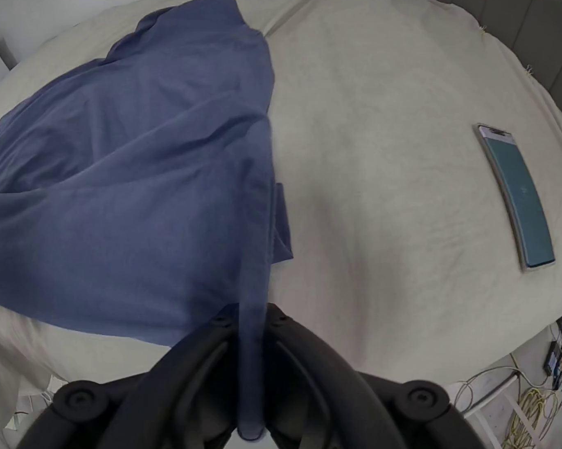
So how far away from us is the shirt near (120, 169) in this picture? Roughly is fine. It's about 15 cm away.
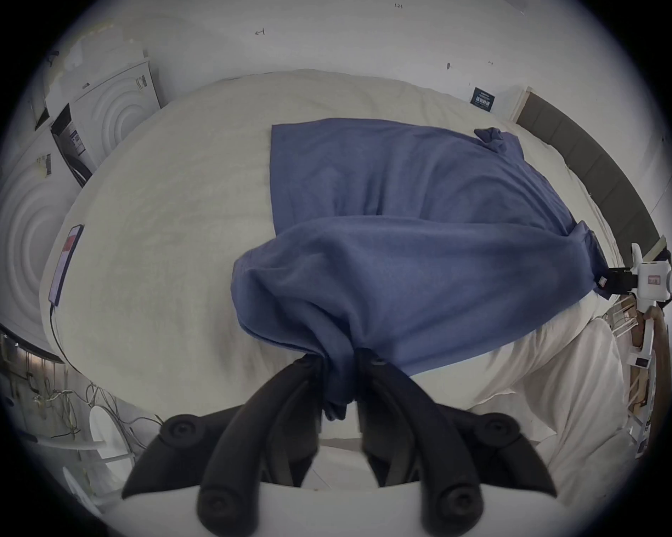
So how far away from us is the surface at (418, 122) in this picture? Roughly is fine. It's about 31 cm away.
